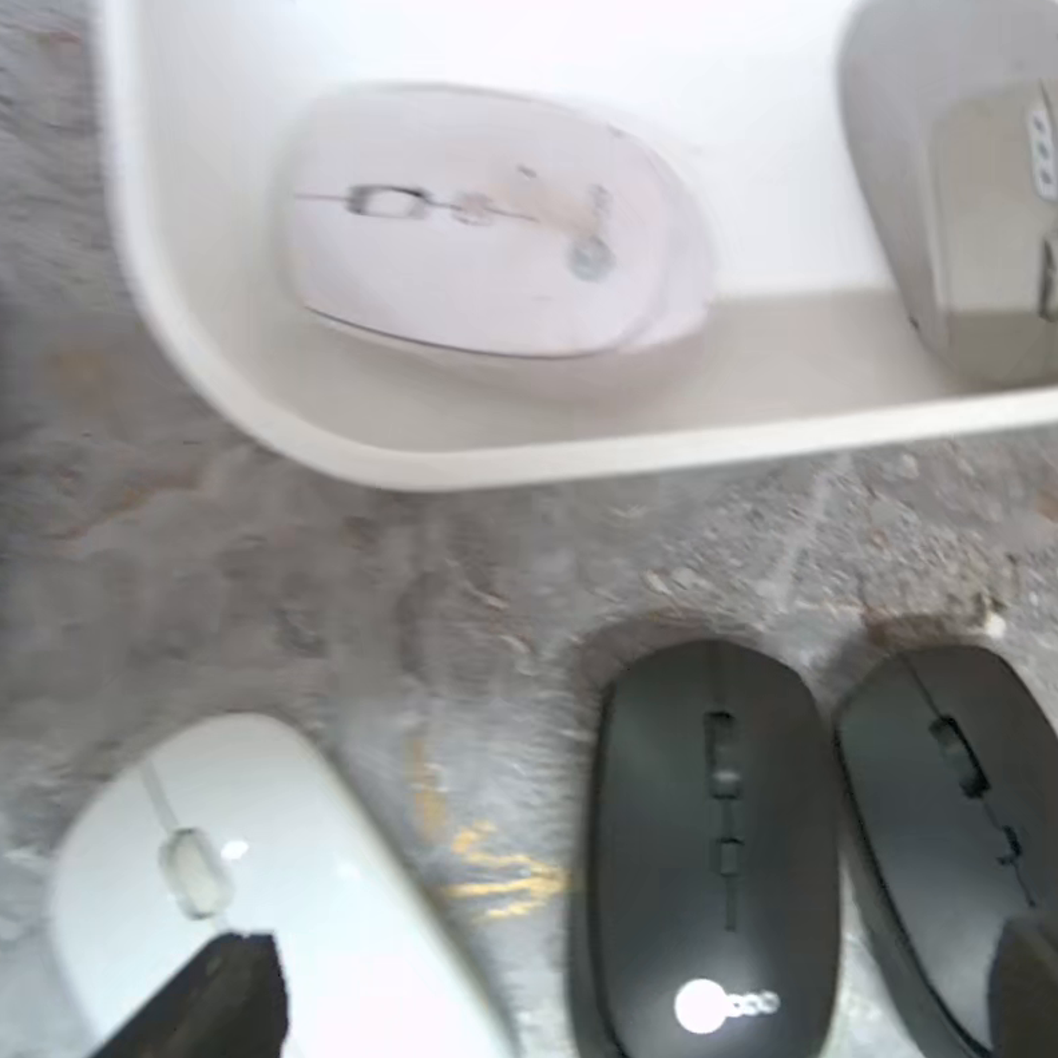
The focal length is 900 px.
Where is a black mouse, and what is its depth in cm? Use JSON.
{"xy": [708, 867], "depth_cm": 18.7}
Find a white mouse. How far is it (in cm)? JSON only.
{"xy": [494, 237], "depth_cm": 19.1}
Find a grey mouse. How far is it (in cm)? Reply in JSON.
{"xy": [994, 114], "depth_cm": 20.8}
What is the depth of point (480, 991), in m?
0.200
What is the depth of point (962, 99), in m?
0.208
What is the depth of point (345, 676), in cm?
20.3
